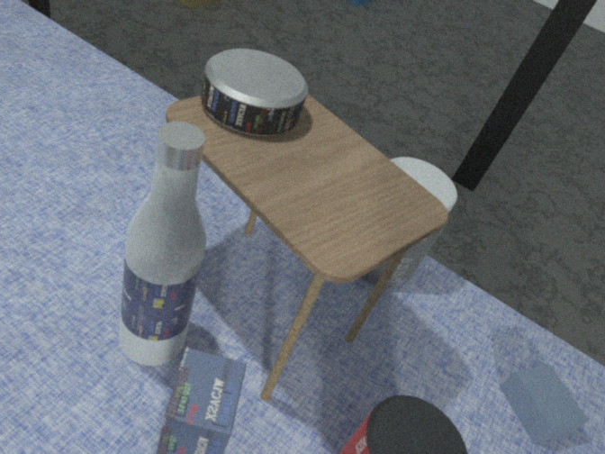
Question: Which is closer to the camera if you compare the can seen at column 253, row 93 and the block seen at column 543, row 404?
Answer: the can

Question: For this image, determine the depth of the bottle seen at column 164, row 251.
Answer: about 15 inches

Question: Depth estimate for the point at column 299, row 105, please.
Answer: about 17 inches

Question: Depth reading at the point at column 398, row 302?
Answer: about 24 inches

Question: Which has the lower depth value, the point at column 537, row 403 or the point at column 437, row 154?
Answer: the point at column 537, row 403

Question: I'd like the distance from the camera to the point at column 264, row 399.
Answer: about 19 inches

Question: Would the point at column 186, row 251 be farther from the viewpoint than the point at column 131, row 8? Yes or no?
Answer: no

Question: Please estimate how far the block seen at column 543, row 404 lies from the can seen at column 253, row 93.
Answer: about 16 inches

